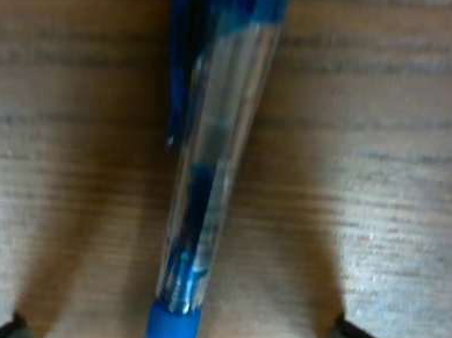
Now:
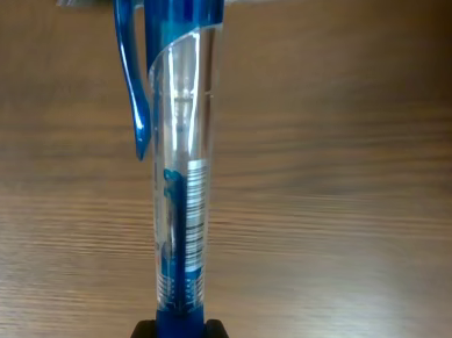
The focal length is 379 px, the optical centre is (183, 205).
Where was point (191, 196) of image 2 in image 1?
moved
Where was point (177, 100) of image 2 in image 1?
moved
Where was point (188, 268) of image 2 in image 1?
moved
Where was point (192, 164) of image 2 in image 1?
moved
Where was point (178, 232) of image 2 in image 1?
on the gripper
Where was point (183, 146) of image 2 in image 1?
moved
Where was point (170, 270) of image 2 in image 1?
on the gripper
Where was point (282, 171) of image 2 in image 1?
out of view
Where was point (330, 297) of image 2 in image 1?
out of view
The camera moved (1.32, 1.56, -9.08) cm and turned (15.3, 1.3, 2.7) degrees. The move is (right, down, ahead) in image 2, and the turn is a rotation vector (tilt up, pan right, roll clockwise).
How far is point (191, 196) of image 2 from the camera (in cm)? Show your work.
Same point in image 1: it moved, so can't triangulate
Estimated depth ≈ 7.3 cm
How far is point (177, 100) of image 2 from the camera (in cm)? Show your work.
Same point in image 1: it moved, so can't triangulate
Estimated depth ≈ 6.5 cm
